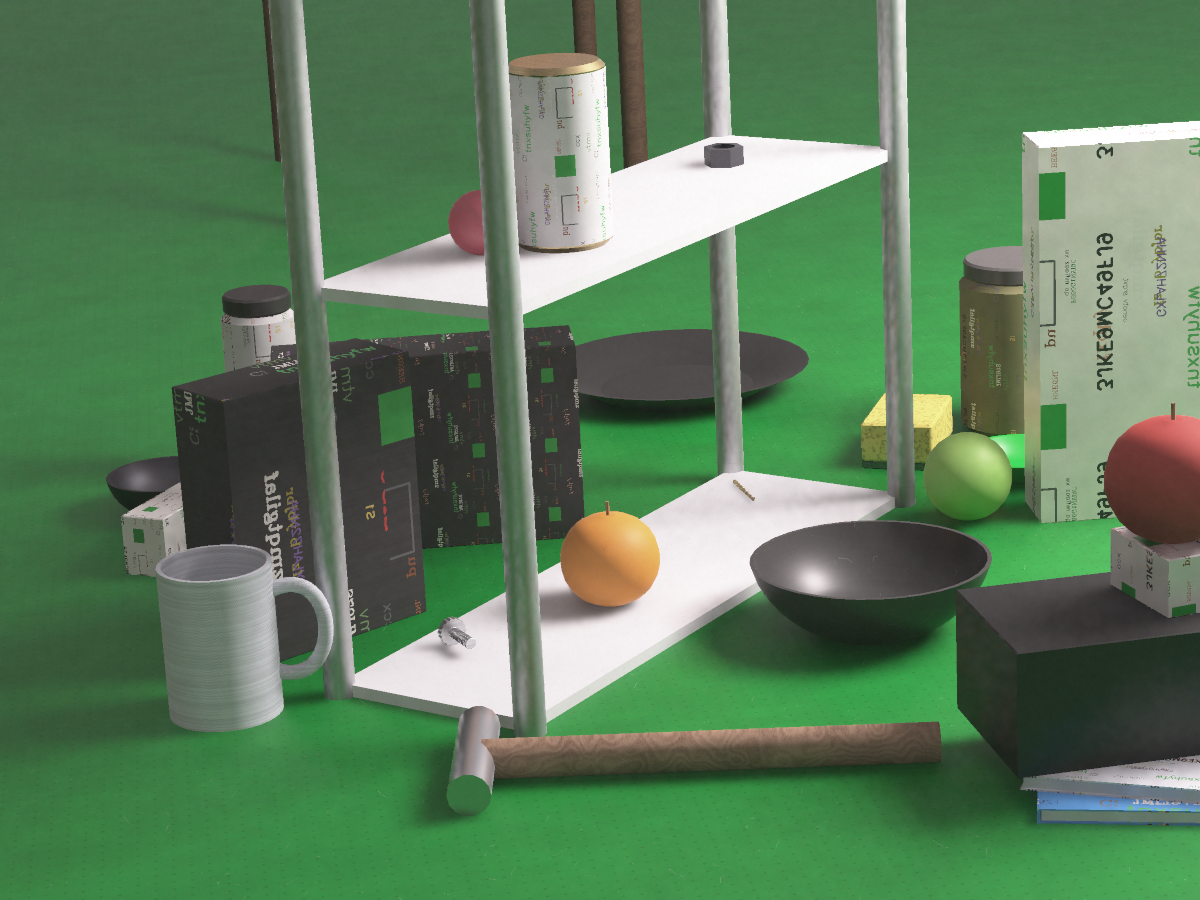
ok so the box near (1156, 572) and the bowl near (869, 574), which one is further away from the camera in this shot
The bowl.

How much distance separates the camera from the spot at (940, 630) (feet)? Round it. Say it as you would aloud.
Seven feet.

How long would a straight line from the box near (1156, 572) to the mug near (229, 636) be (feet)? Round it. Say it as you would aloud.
Two feet.

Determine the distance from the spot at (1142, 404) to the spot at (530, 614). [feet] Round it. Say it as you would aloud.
Two feet.

